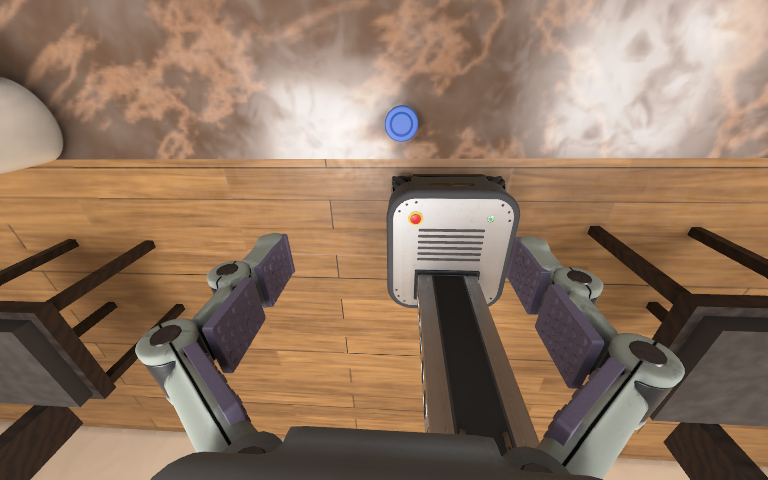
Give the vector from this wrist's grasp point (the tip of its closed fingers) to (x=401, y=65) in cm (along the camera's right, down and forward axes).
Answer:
(0.9, -16.5, 11.8)

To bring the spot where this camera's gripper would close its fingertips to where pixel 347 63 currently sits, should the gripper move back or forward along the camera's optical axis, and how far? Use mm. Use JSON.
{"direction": "forward", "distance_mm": 120}

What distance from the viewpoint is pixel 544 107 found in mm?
267

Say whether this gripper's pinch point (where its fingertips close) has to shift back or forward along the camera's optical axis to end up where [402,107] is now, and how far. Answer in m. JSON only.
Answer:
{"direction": "forward", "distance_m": 0.125}

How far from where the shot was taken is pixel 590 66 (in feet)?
0.818

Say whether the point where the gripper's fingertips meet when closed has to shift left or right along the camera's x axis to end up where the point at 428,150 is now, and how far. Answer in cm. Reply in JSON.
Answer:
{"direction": "right", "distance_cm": 3.9}

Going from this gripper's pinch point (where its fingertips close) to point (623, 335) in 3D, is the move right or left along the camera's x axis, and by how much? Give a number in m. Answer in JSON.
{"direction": "right", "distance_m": 0.060}

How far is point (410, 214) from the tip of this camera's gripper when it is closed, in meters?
0.751

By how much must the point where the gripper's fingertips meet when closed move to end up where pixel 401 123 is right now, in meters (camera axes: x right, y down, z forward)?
(0.010, -0.119, 0.133)

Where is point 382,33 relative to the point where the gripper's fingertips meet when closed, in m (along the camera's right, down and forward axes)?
(-0.008, -0.187, 0.107)

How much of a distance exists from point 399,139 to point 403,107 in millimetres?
29

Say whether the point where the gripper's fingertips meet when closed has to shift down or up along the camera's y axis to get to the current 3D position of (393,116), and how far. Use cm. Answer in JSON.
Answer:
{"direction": "up", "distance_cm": 12.4}

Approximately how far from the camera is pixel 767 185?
3.327 ft

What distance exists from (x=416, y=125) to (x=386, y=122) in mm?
29

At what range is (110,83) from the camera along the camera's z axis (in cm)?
28.0

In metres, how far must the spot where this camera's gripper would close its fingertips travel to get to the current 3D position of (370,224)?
1.051

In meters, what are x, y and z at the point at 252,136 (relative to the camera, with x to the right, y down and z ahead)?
(-0.138, -0.108, 0.296)

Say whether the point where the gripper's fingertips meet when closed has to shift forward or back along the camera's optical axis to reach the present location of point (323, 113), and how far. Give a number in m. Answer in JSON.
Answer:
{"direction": "forward", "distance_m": 0.141}

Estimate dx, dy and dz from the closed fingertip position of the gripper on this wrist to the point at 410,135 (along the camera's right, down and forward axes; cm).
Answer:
(1.9, -10.9, 13.6)
